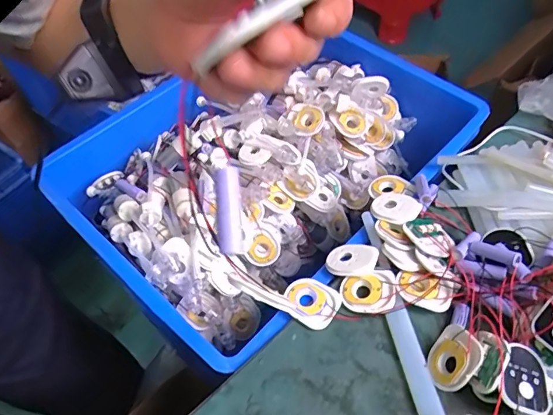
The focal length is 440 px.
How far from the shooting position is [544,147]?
1.822 ft

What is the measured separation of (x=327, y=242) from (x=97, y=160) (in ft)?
1.241

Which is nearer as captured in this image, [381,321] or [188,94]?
[381,321]

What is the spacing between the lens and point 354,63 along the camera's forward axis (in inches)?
31.22

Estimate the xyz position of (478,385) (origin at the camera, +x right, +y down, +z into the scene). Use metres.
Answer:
(0.180, 0.159, 0.387)

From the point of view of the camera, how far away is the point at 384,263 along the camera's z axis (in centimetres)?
49.0

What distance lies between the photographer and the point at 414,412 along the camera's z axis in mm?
403

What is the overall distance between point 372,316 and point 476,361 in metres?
0.107

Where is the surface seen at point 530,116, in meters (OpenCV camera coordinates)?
(0.366, -0.130, 0.622)

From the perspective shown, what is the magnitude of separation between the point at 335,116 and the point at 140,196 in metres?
0.307

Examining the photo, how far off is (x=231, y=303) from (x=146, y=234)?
14.6 cm

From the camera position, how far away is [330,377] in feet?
1.411

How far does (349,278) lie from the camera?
0.481m

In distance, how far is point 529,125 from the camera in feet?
2.018

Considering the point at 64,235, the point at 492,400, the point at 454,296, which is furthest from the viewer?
the point at 64,235

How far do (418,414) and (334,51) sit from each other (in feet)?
2.070

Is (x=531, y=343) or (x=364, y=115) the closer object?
(x=531, y=343)

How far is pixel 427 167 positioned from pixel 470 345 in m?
0.272

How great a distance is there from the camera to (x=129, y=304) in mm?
1294

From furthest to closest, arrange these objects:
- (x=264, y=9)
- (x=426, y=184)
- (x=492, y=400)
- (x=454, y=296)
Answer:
(x=426, y=184)
(x=454, y=296)
(x=492, y=400)
(x=264, y=9)

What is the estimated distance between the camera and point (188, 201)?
0.574 metres

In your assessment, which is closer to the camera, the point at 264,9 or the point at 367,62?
the point at 264,9

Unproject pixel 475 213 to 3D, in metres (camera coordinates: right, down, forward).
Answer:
(0.238, 0.007, 0.518)
